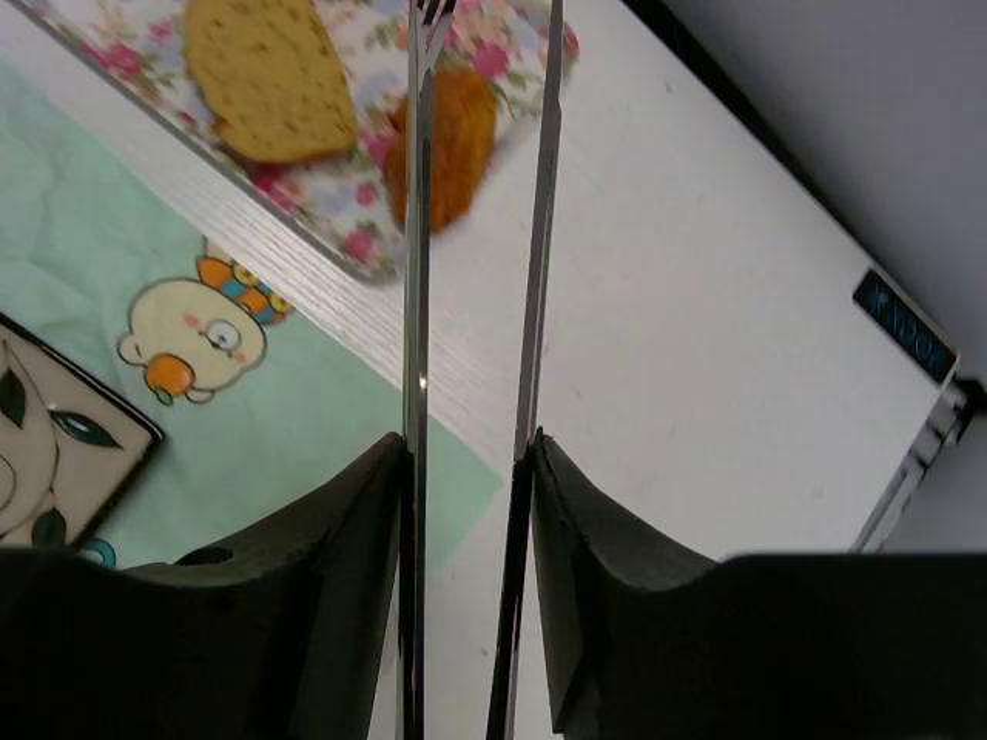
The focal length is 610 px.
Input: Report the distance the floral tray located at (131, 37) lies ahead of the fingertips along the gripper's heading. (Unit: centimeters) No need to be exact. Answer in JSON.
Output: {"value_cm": 27}
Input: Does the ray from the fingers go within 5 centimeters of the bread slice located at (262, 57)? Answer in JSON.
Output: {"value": false}
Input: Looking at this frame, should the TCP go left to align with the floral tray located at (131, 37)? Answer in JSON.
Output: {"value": true}
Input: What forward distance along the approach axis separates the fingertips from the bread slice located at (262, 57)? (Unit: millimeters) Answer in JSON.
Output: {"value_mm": 259}
